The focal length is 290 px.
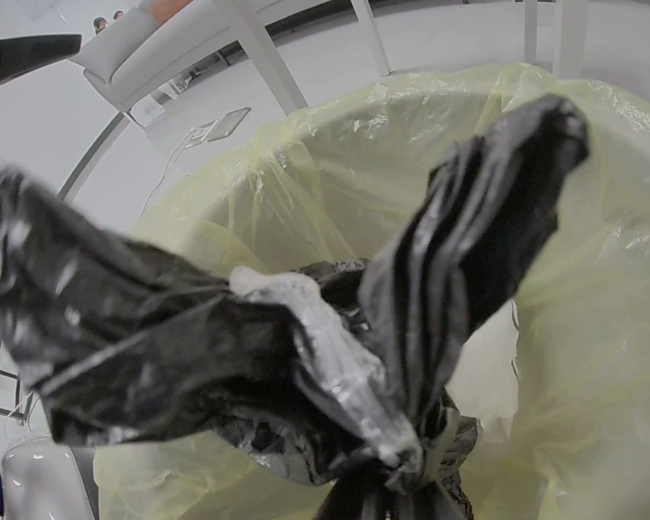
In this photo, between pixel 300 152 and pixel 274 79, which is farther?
pixel 274 79

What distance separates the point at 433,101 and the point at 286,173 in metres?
0.076

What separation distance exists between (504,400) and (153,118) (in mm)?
2283

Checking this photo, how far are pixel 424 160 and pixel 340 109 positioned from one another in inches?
1.87

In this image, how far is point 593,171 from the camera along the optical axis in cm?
7.9

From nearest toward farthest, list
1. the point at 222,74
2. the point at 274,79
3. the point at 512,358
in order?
the point at 512,358 → the point at 274,79 → the point at 222,74

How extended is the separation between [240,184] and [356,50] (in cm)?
92.3

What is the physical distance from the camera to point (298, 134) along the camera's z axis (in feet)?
0.461

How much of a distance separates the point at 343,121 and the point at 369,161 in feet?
0.076

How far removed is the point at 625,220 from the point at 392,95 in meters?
0.114

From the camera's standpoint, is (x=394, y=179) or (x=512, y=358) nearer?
(x=394, y=179)

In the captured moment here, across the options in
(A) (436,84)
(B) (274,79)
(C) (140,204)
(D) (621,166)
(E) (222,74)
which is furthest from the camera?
(E) (222,74)

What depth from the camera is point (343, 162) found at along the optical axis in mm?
144

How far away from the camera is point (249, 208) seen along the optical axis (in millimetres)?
143

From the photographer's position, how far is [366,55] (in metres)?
0.761

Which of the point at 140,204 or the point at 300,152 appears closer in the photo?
the point at 300,152

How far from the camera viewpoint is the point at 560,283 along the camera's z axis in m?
0.126

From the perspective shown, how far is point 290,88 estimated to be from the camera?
1.193 feet

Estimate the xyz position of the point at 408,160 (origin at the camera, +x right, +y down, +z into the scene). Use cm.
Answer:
(3.9, -5.0, 13.4)

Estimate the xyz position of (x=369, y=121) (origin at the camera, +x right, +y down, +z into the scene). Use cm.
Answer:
(1.9, -6.7, 13.1)

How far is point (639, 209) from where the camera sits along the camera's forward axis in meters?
0.067

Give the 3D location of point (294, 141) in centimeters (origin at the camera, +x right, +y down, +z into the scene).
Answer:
(-1.6, -5.8, 14.1)

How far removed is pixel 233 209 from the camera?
14.1 cm
